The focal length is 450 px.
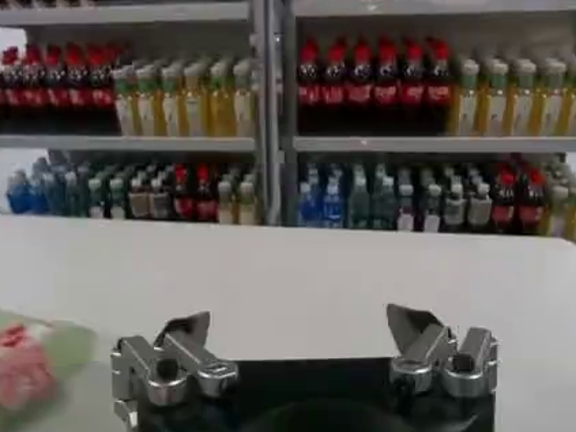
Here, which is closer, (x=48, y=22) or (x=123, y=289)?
(x=123, y=289)

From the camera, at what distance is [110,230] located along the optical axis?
2.112 feet

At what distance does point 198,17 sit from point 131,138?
15.79 inches

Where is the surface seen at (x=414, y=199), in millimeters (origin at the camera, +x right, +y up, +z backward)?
(386, 49, -1374)

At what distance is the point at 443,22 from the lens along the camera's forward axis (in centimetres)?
142.4

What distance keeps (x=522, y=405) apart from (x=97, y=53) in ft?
4.776

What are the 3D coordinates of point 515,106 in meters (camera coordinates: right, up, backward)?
(0.611, 0.292, -1.209)

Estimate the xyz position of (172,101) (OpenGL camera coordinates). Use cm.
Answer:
(-33.9, 33.4, -132.8)

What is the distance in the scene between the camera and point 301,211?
1.386 metres

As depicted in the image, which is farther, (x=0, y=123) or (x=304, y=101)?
(x=0, y=123)

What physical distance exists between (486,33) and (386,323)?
4.328 feet

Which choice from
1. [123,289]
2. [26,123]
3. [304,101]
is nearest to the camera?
[123,289]

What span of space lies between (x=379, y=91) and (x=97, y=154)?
1.022 meters

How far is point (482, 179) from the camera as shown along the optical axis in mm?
1381

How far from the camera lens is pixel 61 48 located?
1497mm

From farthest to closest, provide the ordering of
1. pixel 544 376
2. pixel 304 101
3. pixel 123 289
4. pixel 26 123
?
pixel 26 123
pixel 304 101
pixel 123 289
pixel 544 376

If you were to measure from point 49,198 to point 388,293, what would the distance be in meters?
1.337

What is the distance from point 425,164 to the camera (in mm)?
1500

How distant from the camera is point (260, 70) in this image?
45.85 inches

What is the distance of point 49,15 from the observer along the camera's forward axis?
1.273m

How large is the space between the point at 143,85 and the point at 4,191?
53.38 inches

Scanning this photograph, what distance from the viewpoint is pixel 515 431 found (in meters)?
0.327

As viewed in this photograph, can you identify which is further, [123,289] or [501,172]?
[501,172]
